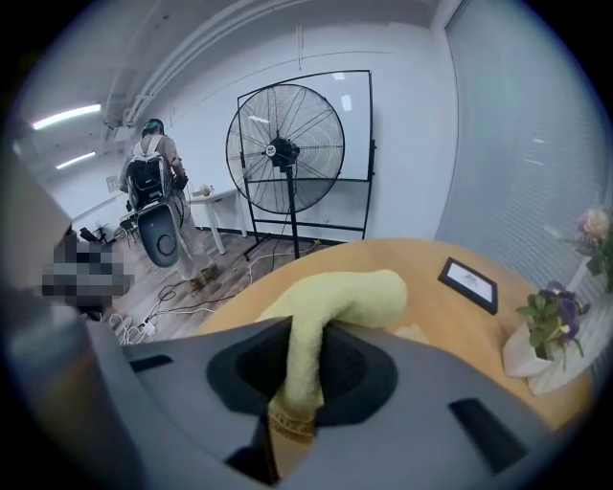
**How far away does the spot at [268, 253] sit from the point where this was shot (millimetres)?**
1743

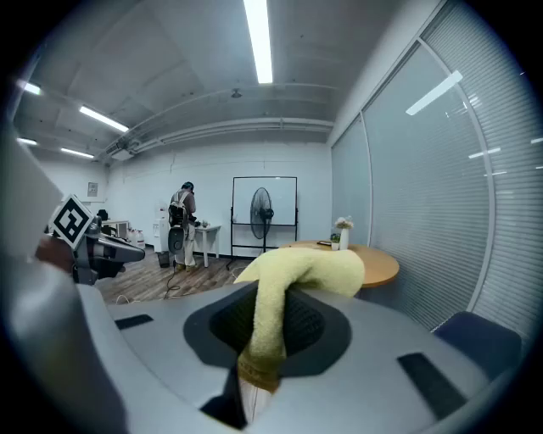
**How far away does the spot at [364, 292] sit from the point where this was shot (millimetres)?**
1183

